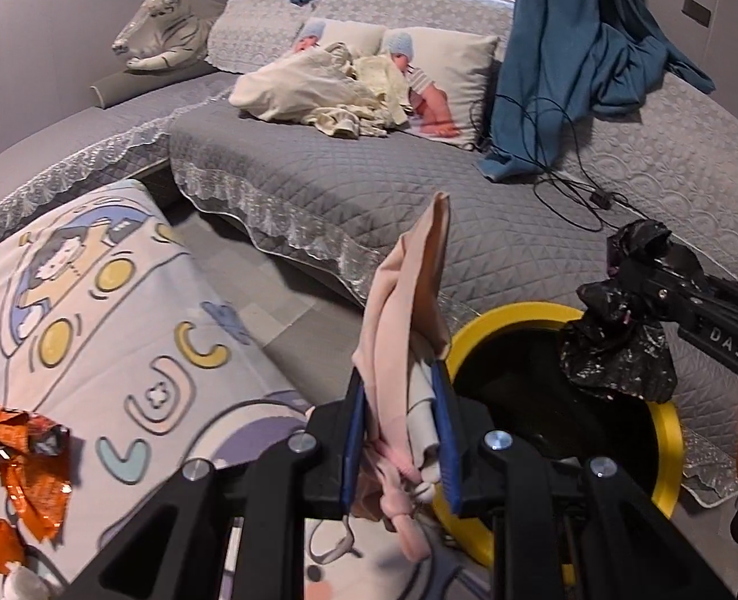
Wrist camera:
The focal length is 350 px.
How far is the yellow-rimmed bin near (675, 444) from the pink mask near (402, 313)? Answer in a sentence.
I'd say 33.0 centimetres.
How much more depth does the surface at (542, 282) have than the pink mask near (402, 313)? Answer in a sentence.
It's 42.2 centimetres deeper.
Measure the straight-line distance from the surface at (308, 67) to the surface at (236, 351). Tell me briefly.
Somewhere around 88.8 centimetres.
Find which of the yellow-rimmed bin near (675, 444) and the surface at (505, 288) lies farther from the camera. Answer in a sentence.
The surface at (505, 288) is the more distant one.
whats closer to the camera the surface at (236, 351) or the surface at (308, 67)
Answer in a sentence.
The nearer one is the surface at (236, 351).
